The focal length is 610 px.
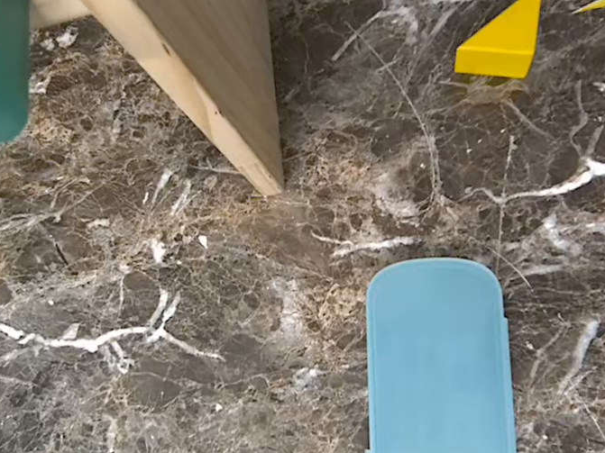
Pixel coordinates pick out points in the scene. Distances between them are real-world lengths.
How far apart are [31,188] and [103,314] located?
0.333 feet

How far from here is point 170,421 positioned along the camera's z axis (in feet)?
1.190

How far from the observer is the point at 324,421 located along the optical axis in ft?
1.133

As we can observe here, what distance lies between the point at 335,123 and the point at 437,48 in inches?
2.99

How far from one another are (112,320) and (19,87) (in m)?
0.240

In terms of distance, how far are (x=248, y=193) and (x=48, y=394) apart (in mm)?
176

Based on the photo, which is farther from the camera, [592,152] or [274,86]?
[274,86]

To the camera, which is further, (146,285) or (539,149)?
(146,285)

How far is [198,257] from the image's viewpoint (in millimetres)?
382

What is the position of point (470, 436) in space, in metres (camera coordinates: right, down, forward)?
(0.086, 0.101, 0.309)

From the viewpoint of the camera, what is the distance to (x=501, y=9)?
0.377 metres

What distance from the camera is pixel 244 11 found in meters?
0.341

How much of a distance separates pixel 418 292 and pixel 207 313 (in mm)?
130

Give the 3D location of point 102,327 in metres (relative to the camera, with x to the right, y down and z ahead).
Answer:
(-0.129, 0.061, 0.384)

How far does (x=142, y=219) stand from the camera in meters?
0.395

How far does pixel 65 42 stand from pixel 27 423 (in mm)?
245

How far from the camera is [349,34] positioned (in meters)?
0.393

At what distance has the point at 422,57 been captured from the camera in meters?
0.380

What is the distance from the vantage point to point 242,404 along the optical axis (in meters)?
0.356

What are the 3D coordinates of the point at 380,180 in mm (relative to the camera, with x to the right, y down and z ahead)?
(47, -25, 369)
